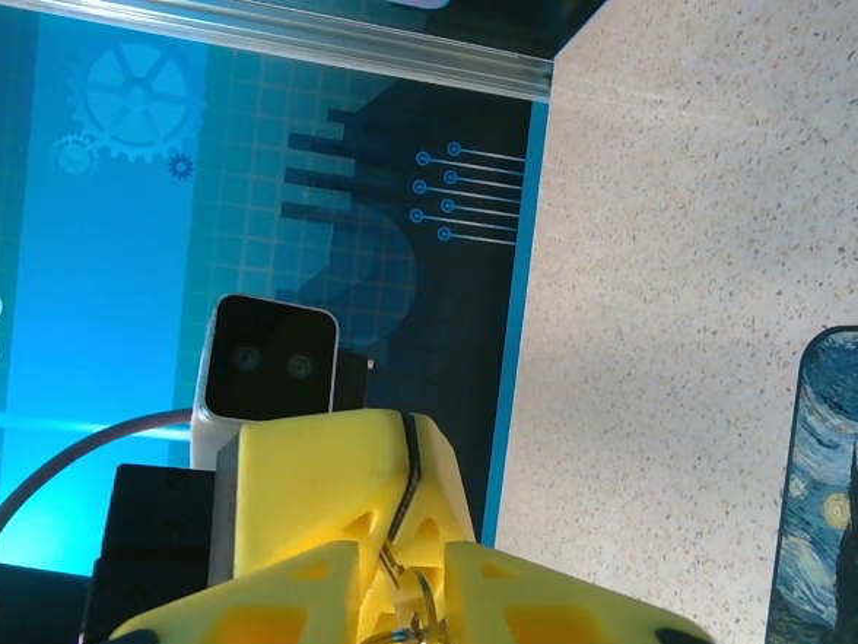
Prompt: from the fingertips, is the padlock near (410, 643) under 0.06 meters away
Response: yes

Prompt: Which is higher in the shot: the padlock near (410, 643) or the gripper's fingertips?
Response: the gripper's fingertips

